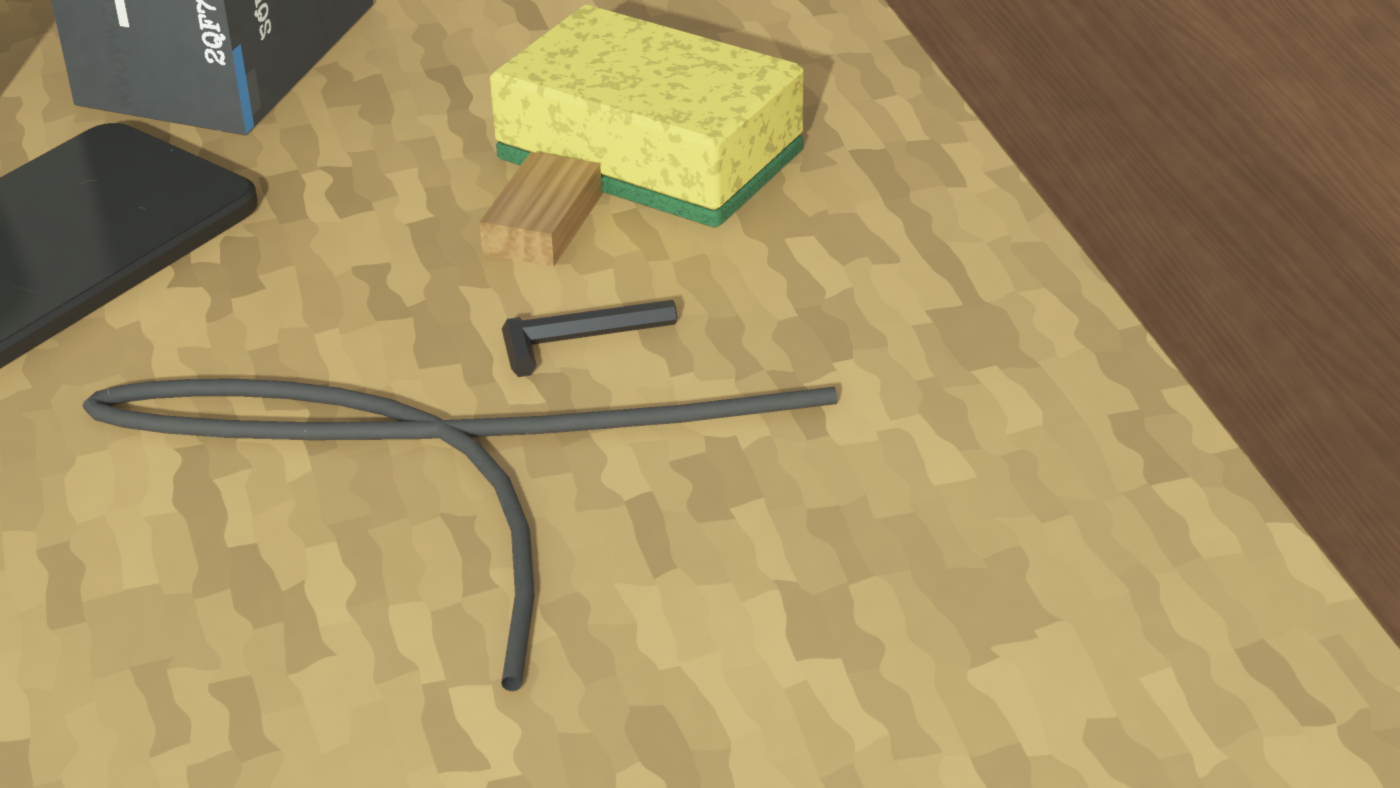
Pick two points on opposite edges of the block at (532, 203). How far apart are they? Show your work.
Real size: about 2.7 cm
Edges: (506, 185), (576, 232)
Size in the image = sqrt((576 - 506)^2 + (232 - 185)^2) = 84 px
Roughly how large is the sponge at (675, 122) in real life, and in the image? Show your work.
Real size: about 10.0 cm
Edges: (494, 72), (794, 156)
Size in the image = sqrt((794 - 494)^2 + (156 - 72)^2) = 312 px
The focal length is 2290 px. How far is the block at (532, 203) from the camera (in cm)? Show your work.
Depth = focal length * real size / size in the image = 2290 * 2.7 / 84 = 73.6 cm
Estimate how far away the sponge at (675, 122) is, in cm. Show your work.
Depth = focal length * real size / size in the image = 2290 * 10.0 / 312 = 73.4 cm
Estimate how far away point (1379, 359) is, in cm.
204.3
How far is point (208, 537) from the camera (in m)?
0.607
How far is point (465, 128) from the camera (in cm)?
77.0
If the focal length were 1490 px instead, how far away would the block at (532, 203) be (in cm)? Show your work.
Depth = focal length * real size / size in the image = 1490 * 2.7 / 84 = 47.9 cm
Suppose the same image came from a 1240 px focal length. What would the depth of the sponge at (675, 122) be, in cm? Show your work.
Depth = focal length * real size / size in the image = 1240 * 10.0 / 312 = 39.7 cm
